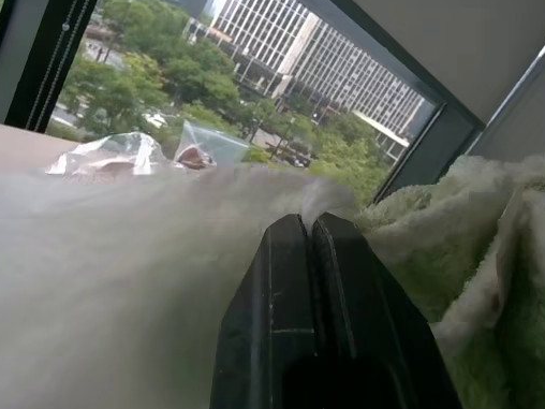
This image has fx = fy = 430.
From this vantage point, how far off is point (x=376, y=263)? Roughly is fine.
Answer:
7 cm from the camera.
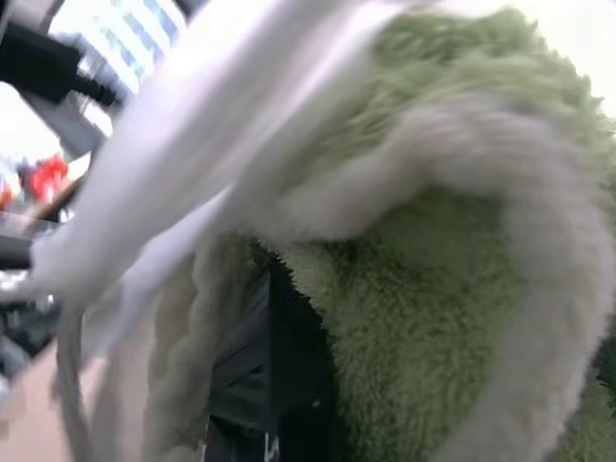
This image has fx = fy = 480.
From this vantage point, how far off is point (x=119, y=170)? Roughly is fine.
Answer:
9 cm from the camera.
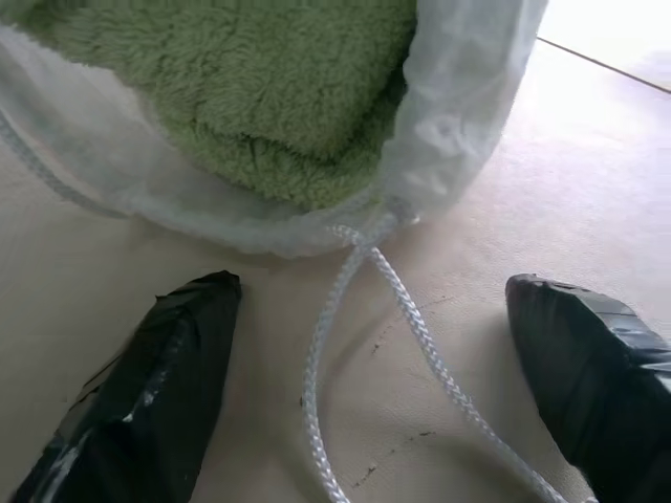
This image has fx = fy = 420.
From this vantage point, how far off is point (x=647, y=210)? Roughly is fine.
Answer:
13 cm from the camera.
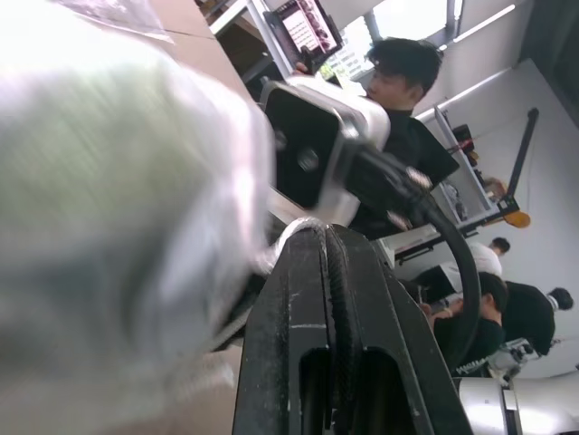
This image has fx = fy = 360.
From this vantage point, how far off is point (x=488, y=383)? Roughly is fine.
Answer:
29 cm from the camera.
